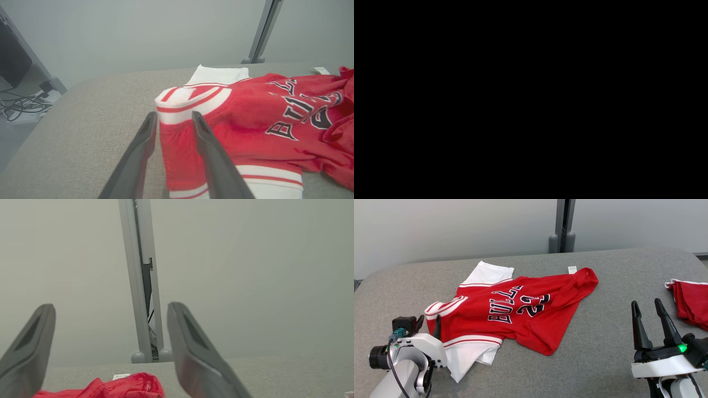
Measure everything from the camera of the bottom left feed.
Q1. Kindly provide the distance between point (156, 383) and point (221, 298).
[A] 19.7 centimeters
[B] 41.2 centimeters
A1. B

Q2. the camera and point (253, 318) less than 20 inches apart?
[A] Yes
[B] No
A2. B

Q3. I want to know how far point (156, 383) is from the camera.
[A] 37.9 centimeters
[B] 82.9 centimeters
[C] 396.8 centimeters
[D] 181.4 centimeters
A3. A

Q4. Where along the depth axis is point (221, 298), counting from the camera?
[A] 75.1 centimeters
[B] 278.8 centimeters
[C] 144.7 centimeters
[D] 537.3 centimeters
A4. A

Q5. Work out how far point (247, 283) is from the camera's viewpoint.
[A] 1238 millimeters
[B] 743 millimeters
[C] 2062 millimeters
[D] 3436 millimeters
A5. B

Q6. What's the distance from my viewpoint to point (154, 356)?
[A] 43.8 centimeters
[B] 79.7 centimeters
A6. B

